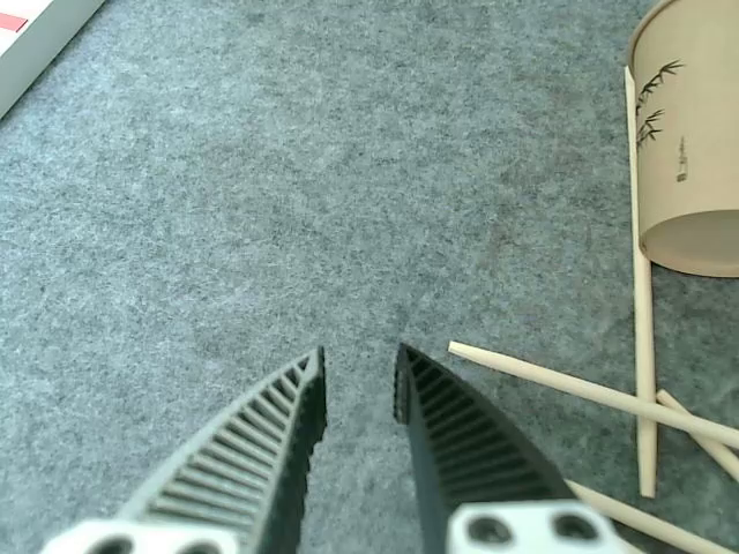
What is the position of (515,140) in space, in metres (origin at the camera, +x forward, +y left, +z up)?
(0.234, -0.066, 0.061)

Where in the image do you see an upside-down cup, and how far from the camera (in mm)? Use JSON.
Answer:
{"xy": [693, 137], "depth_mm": 168}

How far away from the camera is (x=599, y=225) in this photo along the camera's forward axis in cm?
21.2

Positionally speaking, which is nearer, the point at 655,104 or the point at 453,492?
the point at 453,492

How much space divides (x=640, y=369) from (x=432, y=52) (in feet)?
0.58

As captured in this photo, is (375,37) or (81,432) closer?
(81,432)

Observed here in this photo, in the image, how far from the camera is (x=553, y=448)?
6.97 inches

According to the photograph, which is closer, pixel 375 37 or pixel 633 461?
pixel 633 461

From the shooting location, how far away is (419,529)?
0.555 ft

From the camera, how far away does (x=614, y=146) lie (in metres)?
0.23

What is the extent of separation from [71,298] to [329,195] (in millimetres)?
116

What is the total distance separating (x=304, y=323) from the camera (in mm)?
204

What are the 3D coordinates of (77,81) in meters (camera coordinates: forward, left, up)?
(0.273, 0.151, 0.103)

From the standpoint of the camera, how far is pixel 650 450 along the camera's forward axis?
0.555ft

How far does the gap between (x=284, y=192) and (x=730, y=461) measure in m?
0.19

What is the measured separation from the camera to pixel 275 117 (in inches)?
9.92

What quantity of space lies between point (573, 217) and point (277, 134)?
0.452 feet

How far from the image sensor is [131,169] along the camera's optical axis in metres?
0.25
